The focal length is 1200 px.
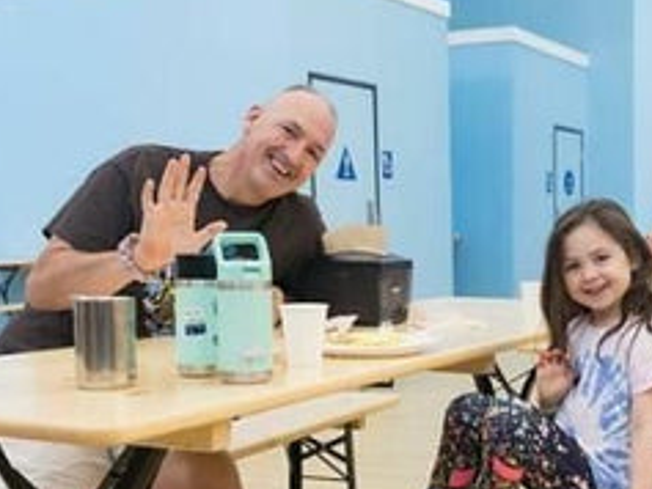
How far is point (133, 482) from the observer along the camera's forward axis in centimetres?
174

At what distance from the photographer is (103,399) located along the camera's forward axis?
5.15 feet

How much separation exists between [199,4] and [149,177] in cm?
545

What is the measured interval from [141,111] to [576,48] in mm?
5313

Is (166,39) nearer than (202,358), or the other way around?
(202,358)

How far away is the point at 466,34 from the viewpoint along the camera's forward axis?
33.0 ft

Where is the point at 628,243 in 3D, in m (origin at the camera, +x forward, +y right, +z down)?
(2.20, 0.56, 0.00)

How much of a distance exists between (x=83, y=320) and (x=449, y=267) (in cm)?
753

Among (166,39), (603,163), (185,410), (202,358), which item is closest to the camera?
(185,410)

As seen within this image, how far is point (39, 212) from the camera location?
8535mm

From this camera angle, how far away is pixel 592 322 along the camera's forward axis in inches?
88.3

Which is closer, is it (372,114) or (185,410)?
(185,410)

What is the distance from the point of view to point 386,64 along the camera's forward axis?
824cm

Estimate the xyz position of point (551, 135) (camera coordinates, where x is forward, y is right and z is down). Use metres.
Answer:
(10.82, 2.04, -0.98)

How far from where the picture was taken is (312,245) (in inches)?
97.0

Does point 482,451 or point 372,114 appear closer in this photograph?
point 482,451

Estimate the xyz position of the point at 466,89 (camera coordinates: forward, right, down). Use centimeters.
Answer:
(1009, 118, -129)

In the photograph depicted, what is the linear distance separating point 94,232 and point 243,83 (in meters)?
5.30

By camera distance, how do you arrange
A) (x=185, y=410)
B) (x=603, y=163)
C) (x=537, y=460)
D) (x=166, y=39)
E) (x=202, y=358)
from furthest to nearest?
1. (x=603, y=163)
2. (x=166, y=39)
3. (x=537, y=460)
4. (x=202, y=358)
5. (x=185, y=410)

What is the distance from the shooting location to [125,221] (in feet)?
7.26

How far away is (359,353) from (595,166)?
1007 centimetres

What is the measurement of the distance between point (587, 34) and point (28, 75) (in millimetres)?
5597

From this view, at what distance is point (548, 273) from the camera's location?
7.45 feet
